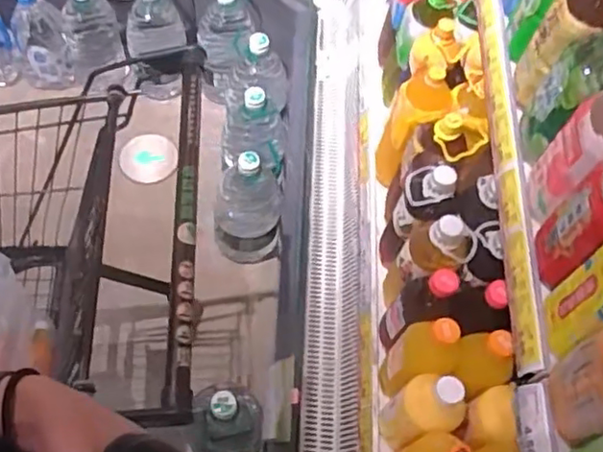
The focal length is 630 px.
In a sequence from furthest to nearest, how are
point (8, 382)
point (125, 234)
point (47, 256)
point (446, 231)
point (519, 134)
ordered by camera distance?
point (125, 234), point (47, 256), point (446, 231), point (519, 134), point (8, 382)

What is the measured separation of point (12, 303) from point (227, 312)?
696 mm

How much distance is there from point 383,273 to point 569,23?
56.6cm

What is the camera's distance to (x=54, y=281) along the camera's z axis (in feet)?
3.84

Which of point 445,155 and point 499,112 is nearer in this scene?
point 499,112

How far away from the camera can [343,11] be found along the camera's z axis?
173.8cm

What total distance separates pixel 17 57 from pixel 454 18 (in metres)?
1.22

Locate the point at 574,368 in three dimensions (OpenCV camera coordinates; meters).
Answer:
(0.282, 0.150, 0.696)

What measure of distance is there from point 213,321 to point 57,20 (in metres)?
0.95

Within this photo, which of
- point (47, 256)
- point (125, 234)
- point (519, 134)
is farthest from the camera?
point (125, 234)

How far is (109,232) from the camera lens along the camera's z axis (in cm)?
158.7

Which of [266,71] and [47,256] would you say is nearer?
[47,256]

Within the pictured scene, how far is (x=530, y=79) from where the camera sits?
2.977ft

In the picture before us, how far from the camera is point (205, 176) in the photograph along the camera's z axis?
181.1 centimetres

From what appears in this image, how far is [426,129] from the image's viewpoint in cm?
113.3

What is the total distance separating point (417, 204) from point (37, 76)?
4.166 ft

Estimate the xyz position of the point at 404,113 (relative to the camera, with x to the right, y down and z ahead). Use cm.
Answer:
(18.0, -20.1, 118.6)

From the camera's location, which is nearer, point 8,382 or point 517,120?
point 8,382

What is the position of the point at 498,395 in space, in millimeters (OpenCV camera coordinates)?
(288, 254, 969)

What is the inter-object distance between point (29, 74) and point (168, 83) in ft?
1.36

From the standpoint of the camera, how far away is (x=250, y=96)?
148.9 centimetres

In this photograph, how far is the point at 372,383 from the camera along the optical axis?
44.24 inches

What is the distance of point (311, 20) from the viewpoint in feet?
5.21
